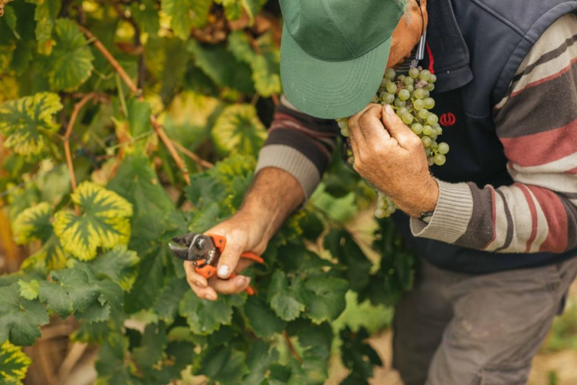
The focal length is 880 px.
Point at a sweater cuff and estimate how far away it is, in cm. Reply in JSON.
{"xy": [290, 166], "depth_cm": 133.5}
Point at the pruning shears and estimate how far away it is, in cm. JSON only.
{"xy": [205, 253], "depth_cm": 116.6}
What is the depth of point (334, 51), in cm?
107.6
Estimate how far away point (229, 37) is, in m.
1.483
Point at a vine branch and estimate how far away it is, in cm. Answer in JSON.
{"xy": [140, 98], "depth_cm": 140.5}
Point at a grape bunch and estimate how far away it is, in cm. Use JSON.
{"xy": [411, 115], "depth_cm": 111.8}
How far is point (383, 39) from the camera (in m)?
1.066
